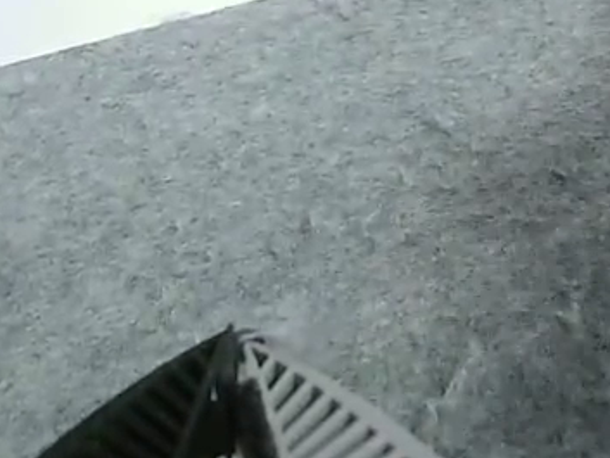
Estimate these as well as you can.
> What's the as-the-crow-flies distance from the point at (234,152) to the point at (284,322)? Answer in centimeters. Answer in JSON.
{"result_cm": 10.4}
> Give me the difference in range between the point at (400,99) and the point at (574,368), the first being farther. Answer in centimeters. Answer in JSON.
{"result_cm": 12.0}
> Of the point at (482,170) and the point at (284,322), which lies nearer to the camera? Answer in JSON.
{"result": "point at (284,322)"}
